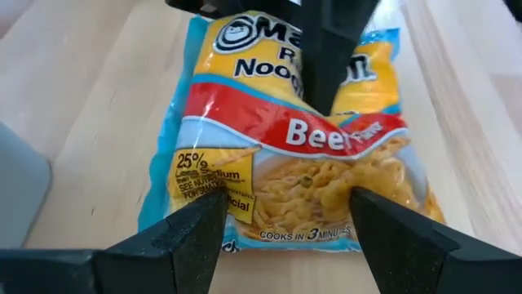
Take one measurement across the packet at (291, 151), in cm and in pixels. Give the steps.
Physical size ≈ 9.5 cm
Endpoints: (291, 26), (291, 248)
Size in the image = 248 − 26 = 222 px
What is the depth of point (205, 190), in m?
0.10
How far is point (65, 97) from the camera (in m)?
0.18
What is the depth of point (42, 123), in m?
0.17
